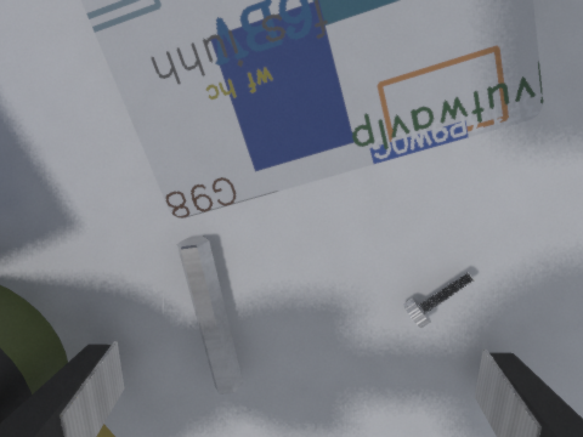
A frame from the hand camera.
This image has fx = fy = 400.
- Please check if the fingers are aligned to the surface at x=181, y=365 within 2 centimetres.
- no
- Please check if the fingers are aligned to the surface at x=64, y=222 within 3.6 centimetres.
- no
- Give the two-axis move, ignoring depth, that centers the gripper on the bolt. Use cm. Reply in plain English.
- About 3.3 centimetres to the right and 2.1 centimetres up.
- Along the approach axis only, how far from the fingertips to the surface at x=181, y=365? Use cm. Reply in plain English.
- Approx. 0.5 centimetres.
- In the approach direction, what's the distance between the fingertips and the surface at x=64, y=222? Use cm. Reply in plain English.
- It's 0.5 centimetres.
- what depth is the bolt at
Use cm. Reply in plain English.
- Around 9.7 centimetres.
